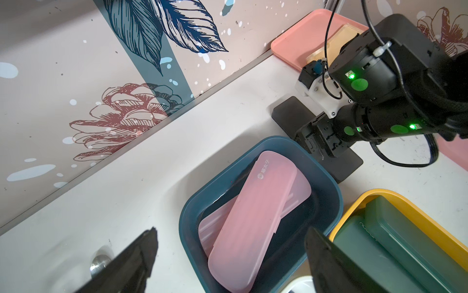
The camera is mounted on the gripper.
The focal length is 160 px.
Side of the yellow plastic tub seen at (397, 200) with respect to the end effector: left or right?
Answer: To center on the yellow plastic tub seen at (397, 200), the arm must translate right.
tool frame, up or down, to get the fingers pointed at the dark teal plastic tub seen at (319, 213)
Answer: In gripper coordinates, pointing straight at the dark teal plastic tub seen at (319, 213) requires the gripper to move down.
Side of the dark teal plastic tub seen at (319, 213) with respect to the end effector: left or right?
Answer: To center on the dark teal plastic tub seen at (319, 213), the arm must translate right.
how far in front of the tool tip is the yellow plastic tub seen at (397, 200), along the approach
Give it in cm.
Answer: The forward distance from the fingertips along the gripper's axis to the yellow plastic tub seen at (397, 200) is 13 cm.
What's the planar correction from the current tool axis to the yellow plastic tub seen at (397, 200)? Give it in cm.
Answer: In the gripper frame, pointing the fingers straight at the yellow plastic tub seen at (397, 200) calls for a shift of 26 cm right and 10 cm down.
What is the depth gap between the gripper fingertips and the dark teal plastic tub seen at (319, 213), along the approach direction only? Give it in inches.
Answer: Moving straight along its axis, the tool tip reaches the level of the dark teal plastic tub seen at (319, 213) after 6 in.
